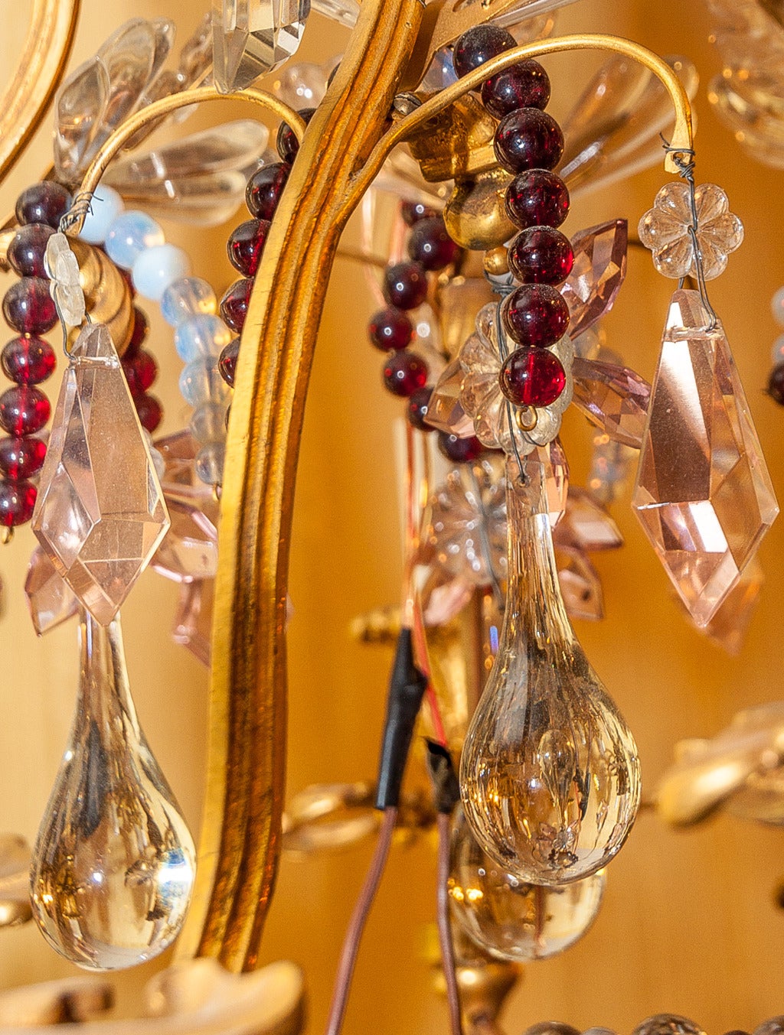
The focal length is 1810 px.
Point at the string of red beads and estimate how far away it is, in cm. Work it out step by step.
Location: (526, 213)
Edges: (504, 30), (548, 402)
Apparent size = √((548 − 504)² + (402 − 30)²) = 375 px
Actual size ≈ 6.8 cm
Distance = focal length × actual size ÷ apparent size = 1810 × 6.8 ÷ 375 = 32.8 cm
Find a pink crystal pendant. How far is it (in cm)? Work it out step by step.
Location: (700, 463)
Edges: (690, 293), (710, 619)
Apparent size = √((710 − 690)² + (619 − 293)²) = 327 px
Actual size ≈ 5.9 cm
Distance = focal length × actual size ÷ apparent size = 1810 × 5.9 ÷ 327 = 32.7 cm
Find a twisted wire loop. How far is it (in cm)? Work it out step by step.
Location: (687, 175)
Edges: (660, 134), (710, 330)
Apparent size = √((710 − 660)² + (330 − 134)²) = 202 px
Actual size ≈ 3.7 cm
Distance = focal length × actual size ÷ apparent size = 1810 × 3.7 ÷ 202 = 33.2 cm
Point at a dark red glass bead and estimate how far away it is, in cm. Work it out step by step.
Location: (517, 89)
Edges: (481, 102), (549, 78)
Apparent size = √((549 − 481)² + (102 − 78)²) = 72 px
Actual size ≈ 1.3 cm
Distance = focal length × actual size ÷ apparent size = 1810 × 1.3 ÷ 72 = 32.7 cm
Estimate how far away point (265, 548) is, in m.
0.358
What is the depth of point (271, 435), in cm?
35.8
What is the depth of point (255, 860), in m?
0.360
